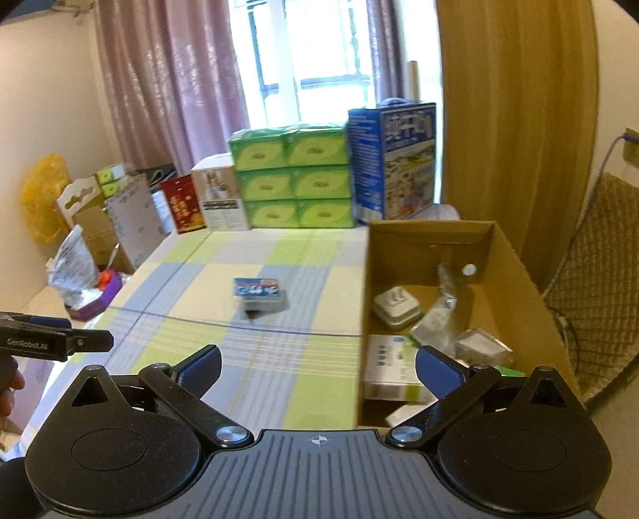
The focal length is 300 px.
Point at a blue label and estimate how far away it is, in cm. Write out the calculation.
Pixel: (247, 287)
Endpoints: (234, 287), (278, 288)
Span in the image = √((278 - 234)² + (288 - 287)²) = 44 px
Actual span ≈ 7.6 cm
Depth = focal length × actual span / span in the image = 300 × 7.6 / 44 = 51.8 cm
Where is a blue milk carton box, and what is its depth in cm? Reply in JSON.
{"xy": [391, 139], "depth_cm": 54.6}
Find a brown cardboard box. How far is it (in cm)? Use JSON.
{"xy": [404, 251], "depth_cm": 47.2}
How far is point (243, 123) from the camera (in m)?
1.424
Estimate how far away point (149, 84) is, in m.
1.298
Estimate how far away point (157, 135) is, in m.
1.528
